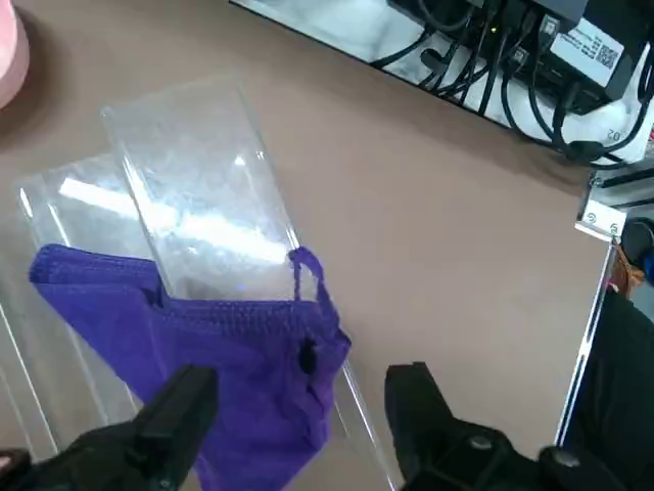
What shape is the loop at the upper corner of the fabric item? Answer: It is a narrow, arched loop, like an upside-down U.
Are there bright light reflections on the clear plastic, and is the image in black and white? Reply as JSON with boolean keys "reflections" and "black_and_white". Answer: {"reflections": true, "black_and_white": false}
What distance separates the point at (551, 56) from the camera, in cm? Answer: ~39.1 centimeters.
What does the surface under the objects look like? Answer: It is a plain, flat, tan or beige surface.
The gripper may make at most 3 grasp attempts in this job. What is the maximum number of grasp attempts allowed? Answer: 3 attempts
